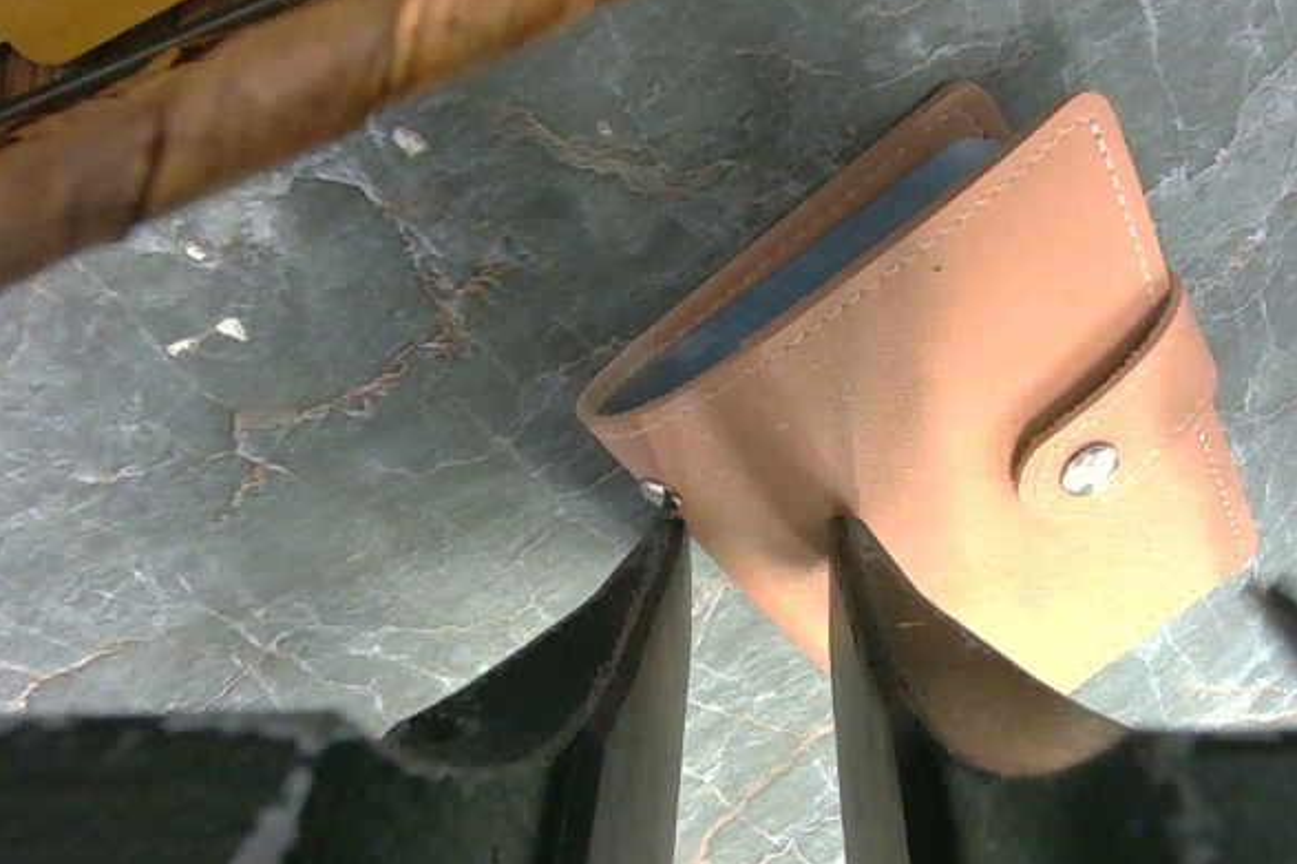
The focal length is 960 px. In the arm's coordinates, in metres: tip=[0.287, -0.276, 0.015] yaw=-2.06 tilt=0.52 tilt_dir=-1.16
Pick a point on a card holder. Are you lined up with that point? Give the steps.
Card holder: at (931, 370)
Spot straight below the gripper: (756, 535)
Error right in the image ≈ 0.021 m
Error up in the image ≈ 0.031 m
Image right, in the arm's axes = (cos(yaw), sin(yaw)) = (cos(-2.06), sin(-2.06)) = (-0.470, -0.883)
Image up, in the arm's axes = (-sin(yaw), cos(yaw)) = (0.883, -0.470)
Move = error right × image right + error up × image up = 0.021 × (-0.470, -0.883) + 0.031 × (0.883, -0.470) = (0.018, -0.033) m
Target = tip + move = (0.287, -0.276) + (0.018, -0.033) = (0.305, -0.309) m
Length of the move = √(0.018² + (-0.033)²) = 0.038 m
Lined up (within 0.02 m)? 0.038 ≥ 0.02, so no
